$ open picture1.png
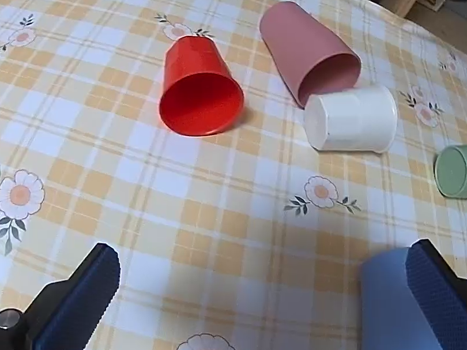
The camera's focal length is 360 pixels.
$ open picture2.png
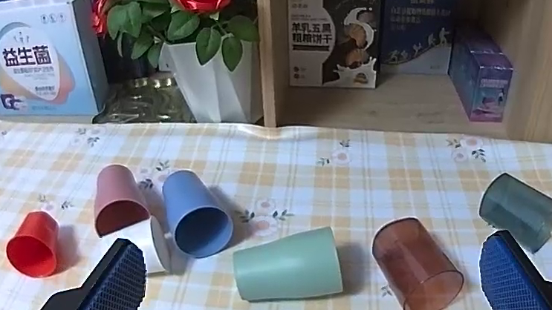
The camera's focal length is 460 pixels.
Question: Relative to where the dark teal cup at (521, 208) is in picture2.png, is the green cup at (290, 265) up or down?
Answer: down

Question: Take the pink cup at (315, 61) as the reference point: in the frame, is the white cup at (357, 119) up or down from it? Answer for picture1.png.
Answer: down

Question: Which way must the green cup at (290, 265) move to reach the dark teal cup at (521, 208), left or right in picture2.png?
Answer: right

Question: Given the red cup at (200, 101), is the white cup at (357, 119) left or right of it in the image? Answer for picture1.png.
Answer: right

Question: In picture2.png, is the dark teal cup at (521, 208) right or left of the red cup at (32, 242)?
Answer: right

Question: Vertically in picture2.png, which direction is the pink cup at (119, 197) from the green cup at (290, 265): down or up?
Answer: up

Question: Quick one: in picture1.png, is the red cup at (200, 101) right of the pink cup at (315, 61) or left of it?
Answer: left

